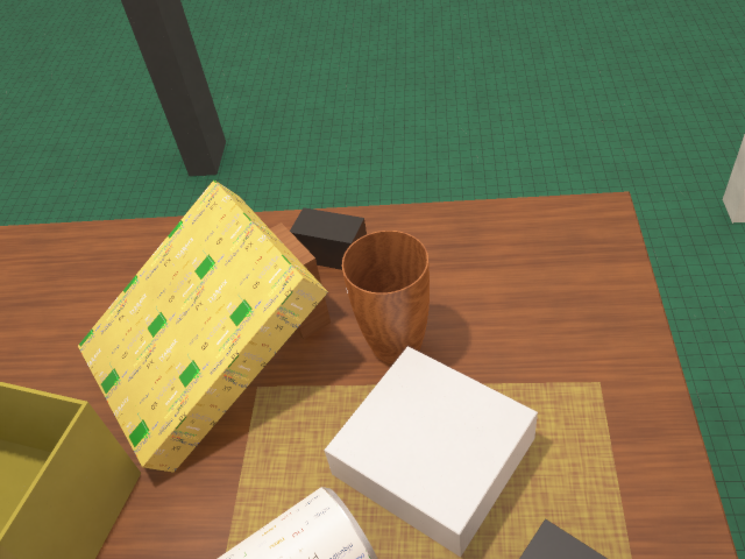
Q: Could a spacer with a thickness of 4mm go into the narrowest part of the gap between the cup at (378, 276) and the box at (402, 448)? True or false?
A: true
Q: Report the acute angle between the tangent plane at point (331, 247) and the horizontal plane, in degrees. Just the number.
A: 90
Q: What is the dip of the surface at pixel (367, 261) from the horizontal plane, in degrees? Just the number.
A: 88
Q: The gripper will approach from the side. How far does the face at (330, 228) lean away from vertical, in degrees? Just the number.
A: 90
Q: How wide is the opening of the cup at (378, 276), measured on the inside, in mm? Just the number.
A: 69
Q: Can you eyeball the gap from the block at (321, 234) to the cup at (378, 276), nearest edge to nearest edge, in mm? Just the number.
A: 68
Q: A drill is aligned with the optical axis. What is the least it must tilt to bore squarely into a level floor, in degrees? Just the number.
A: 42
